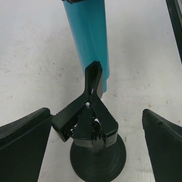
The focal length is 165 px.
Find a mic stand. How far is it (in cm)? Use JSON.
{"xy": [97, 159], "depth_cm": 31.6}
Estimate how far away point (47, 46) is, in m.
0.463
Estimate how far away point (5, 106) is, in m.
0.379
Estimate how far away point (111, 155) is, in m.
0.318
